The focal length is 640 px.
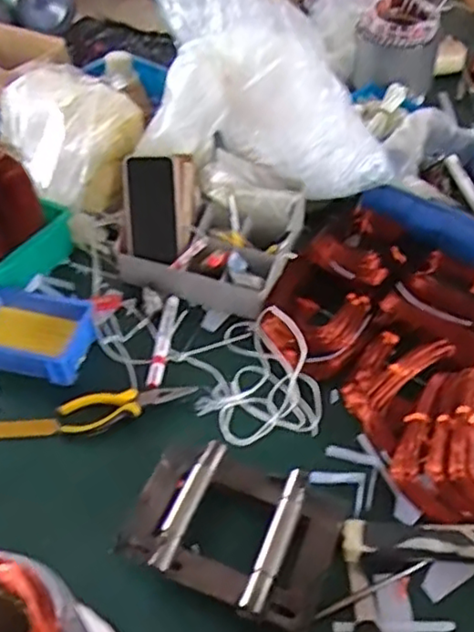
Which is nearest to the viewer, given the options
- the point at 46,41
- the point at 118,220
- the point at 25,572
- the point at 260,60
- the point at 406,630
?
the point at 25,572

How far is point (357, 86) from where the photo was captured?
1170mm

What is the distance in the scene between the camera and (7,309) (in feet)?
2.724

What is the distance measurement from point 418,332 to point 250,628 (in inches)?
15.57

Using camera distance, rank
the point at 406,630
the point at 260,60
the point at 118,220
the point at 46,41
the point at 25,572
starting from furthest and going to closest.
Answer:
the point at 46,41 > the point at 118,220 > the point at 260,60 > the point at 406,630 > the point at 25,572

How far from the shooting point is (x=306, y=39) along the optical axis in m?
0.831

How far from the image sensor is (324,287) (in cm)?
85.4

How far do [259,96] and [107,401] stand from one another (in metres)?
0.446

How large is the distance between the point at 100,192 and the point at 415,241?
0.475 meters

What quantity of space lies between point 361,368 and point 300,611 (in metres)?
0.288

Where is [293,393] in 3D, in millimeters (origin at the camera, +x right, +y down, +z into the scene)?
(67, 92, 763)

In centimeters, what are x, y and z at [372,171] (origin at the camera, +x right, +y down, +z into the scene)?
(19.6, -20.8, 90.4)

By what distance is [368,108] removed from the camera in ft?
3.576

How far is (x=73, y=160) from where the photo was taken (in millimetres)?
883

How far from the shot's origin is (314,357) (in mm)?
769

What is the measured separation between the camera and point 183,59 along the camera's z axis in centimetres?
85.1

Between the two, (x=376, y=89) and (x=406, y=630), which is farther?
(x=376, y=89)

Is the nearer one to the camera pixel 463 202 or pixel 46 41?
pixel 463 202

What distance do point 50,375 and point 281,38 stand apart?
0.541m

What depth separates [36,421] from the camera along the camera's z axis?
0.763 m

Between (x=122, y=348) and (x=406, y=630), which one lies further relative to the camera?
(x=122, y=348)

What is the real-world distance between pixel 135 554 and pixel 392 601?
25.0 centimetres

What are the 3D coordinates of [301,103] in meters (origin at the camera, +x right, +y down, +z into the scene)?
(0.085, -0.281, 0.828)
